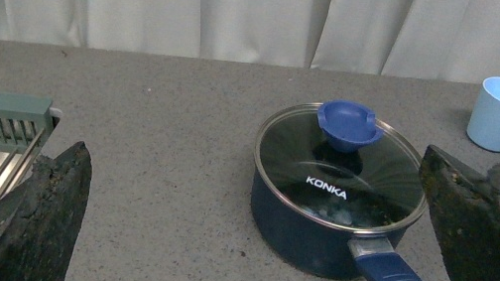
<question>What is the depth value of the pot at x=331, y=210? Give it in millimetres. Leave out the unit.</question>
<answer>334</answer>
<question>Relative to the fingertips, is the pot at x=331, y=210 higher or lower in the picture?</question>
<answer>lower</answer>
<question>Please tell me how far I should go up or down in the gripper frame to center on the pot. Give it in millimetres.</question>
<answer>192 down</answer>
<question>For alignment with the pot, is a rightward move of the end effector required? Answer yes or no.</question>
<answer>yes</answer>
